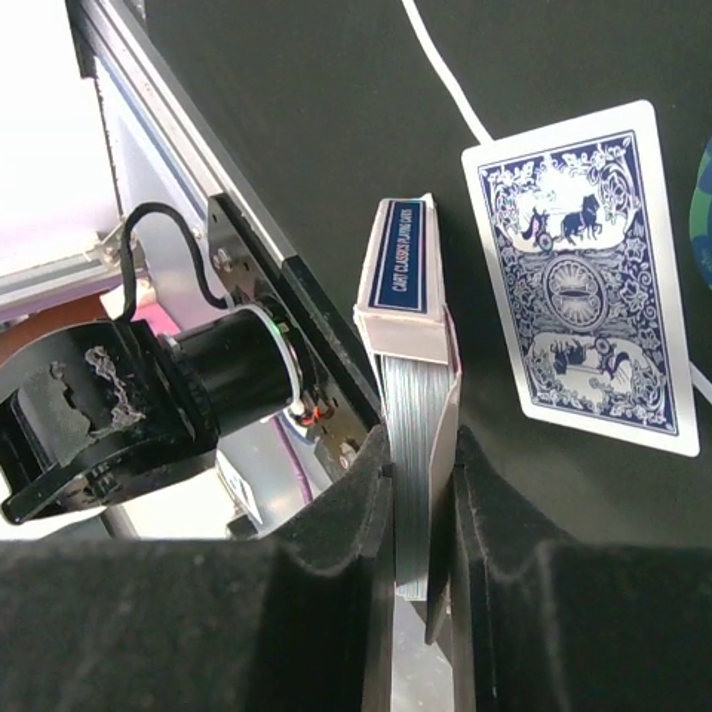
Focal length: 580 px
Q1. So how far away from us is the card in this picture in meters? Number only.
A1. 0.149

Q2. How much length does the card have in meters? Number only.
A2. 0.088

